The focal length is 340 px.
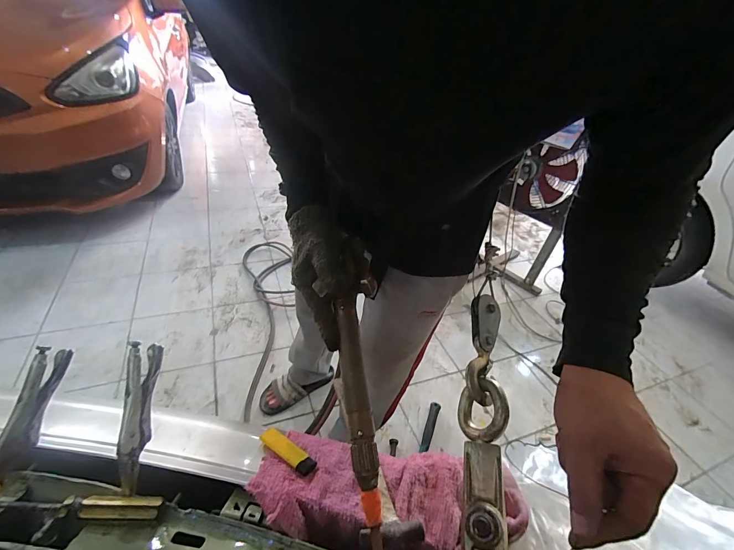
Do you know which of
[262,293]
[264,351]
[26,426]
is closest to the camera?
[26,426]

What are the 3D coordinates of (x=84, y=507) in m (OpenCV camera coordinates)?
(-0.261, 0.214, 0.313)

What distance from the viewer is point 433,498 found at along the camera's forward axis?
0.401 meters

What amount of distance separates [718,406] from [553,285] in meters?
0.848

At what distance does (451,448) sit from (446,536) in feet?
2.773

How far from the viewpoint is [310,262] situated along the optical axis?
0.385 m

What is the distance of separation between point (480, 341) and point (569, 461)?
6.52 inches

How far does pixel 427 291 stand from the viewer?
58.2 cm

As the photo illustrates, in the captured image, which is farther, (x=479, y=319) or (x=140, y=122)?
(x=140, y=122)

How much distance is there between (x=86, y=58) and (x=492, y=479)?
2681mm

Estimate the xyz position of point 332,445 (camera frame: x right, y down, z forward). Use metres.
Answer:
(-0.047, 0.233, 0.462)

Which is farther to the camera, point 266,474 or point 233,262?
point 233,262

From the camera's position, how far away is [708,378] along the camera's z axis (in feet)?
5.265

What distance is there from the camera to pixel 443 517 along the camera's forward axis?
1.234ft

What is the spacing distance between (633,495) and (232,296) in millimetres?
1623

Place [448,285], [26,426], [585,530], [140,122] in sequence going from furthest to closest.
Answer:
1. [140,122]
2. [448,285]
3. [26,426]
4. [585,530]

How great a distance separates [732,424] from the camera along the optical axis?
1417 millimetres

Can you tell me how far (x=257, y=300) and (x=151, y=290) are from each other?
1.738 feet

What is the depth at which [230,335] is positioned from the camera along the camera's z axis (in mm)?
1439

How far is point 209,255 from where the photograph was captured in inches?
74.51

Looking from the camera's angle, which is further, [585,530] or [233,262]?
[233,262]

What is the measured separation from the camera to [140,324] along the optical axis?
1.467 metres

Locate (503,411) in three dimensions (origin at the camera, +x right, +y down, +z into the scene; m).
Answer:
(0.146, 0.146, 0.363)
